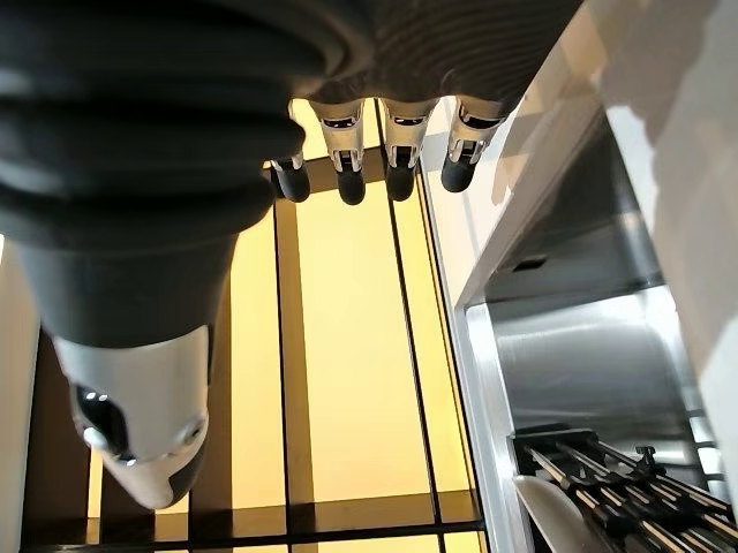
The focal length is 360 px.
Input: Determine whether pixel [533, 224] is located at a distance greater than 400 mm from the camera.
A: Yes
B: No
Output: B
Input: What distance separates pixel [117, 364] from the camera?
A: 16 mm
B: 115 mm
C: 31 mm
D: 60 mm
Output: D
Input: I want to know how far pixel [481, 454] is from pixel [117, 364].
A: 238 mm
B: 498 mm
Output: B
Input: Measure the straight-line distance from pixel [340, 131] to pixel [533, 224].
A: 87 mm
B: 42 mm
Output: A
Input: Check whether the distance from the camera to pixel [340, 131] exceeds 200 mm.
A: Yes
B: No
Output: B
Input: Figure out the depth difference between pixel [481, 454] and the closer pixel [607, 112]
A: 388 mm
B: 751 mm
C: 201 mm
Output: A
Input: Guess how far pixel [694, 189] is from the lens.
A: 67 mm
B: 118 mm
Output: A
